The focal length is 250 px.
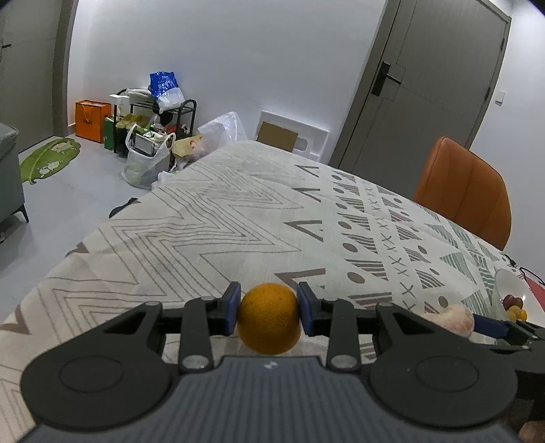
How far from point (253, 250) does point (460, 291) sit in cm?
27.5

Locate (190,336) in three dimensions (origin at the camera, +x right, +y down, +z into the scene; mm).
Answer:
(-25, 34, 71)

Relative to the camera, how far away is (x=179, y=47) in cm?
138.0

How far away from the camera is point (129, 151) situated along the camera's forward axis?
4.678ft

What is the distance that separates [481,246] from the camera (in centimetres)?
40.2

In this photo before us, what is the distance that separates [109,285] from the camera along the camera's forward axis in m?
0.154

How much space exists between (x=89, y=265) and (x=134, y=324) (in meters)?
0.119

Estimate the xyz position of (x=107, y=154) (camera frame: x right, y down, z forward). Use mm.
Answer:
(-1314, -594, 1682)

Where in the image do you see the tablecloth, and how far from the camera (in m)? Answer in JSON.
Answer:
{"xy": [238, 218], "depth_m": 0.259}

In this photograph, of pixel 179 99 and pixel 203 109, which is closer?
pixel 179 99

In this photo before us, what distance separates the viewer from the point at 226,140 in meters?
1.448

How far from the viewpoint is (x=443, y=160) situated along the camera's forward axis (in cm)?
57.8

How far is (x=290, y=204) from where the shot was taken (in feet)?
1.010

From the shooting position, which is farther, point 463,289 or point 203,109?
point 203,109

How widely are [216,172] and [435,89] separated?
162.2 centimetres

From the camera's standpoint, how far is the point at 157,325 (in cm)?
8.0

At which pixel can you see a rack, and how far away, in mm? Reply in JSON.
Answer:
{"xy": [189, 107], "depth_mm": 1603}

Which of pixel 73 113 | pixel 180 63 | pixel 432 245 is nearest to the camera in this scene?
pixel 432 245

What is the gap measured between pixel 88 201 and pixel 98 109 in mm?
966
